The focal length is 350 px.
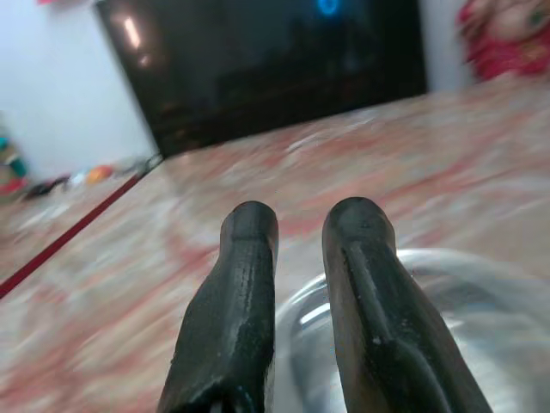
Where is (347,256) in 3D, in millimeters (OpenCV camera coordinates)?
(15, 10, 73)

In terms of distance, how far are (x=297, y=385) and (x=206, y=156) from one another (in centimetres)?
75.6

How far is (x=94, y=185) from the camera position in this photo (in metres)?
0.988

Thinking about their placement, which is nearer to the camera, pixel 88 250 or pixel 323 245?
pixel 323 245

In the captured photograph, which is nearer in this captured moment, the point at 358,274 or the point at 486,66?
the point at 358,274

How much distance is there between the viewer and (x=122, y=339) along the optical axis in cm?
32.3

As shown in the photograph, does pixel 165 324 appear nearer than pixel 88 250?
Yes

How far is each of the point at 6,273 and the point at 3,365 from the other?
0.249 meters

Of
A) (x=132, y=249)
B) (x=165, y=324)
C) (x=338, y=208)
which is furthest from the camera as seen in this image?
(x=132, y=249)

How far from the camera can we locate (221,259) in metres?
0.079

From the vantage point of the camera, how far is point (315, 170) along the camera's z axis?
0.569 meters

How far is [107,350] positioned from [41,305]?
19.1 centimetres

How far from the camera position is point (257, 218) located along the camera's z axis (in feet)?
0.312

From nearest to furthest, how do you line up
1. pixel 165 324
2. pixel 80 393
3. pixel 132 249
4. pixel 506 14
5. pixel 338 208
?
pixel 338 208
pixel 80 393
pixel 165 324
pixel 132 249
pixel 506 14

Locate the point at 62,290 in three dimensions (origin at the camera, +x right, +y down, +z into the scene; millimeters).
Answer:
(-288, 111, 461)

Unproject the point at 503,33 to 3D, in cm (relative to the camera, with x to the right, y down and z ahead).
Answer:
(57.0, -43.7, 87.0)

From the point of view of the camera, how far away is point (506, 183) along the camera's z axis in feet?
1.187

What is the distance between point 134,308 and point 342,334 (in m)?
0.346

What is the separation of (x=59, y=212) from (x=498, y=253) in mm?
889

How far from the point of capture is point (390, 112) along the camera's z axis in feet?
2.583

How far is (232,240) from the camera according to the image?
0.084m

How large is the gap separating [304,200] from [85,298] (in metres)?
0.300

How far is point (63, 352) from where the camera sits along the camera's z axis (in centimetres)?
33.4
